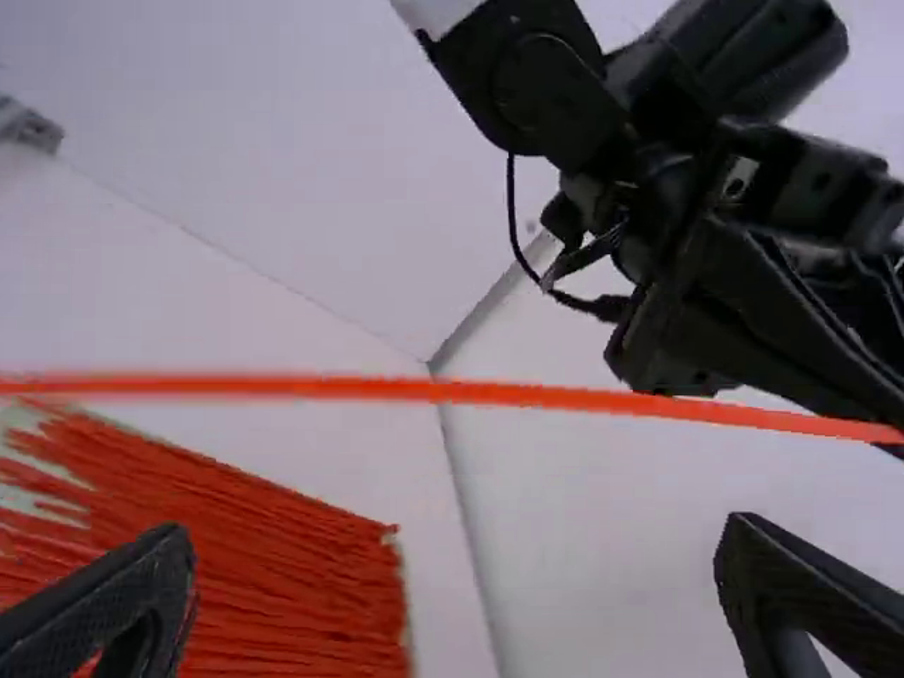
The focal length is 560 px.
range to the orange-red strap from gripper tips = 4 inches.
